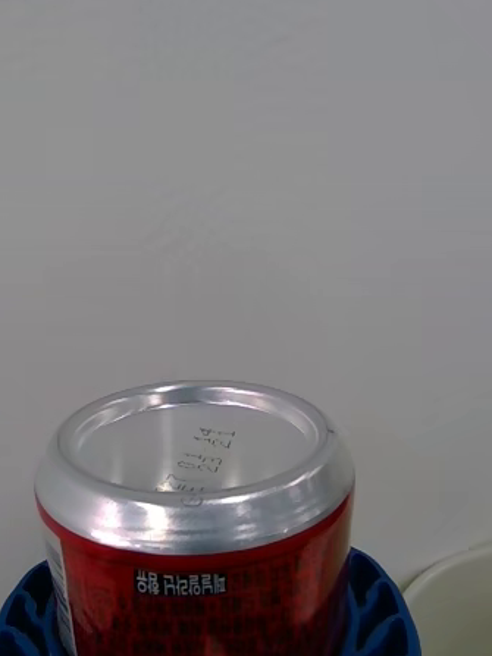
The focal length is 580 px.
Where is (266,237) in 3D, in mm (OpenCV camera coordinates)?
(7, -32, 207)

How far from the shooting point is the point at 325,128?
8.10 inches

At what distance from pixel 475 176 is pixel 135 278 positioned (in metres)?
0.15

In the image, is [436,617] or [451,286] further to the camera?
[436,617]

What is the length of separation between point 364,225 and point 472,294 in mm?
76

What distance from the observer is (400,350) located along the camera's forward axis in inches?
10.17

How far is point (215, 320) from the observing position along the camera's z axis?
0.682 ft

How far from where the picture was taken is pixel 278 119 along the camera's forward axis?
0.20 meters

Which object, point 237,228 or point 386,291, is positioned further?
point 386,291

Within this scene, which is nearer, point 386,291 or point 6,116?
point 6,116

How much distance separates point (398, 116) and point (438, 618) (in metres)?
0.26

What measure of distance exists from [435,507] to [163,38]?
25.6cm

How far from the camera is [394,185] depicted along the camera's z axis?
0.23 meters

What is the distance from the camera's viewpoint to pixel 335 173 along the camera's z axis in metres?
0.21

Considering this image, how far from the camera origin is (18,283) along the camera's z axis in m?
0.17

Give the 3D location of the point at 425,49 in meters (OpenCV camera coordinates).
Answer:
(0.064, -0.100, 0.218)

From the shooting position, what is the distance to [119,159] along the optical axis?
0.575 ft

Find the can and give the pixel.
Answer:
(197,562)
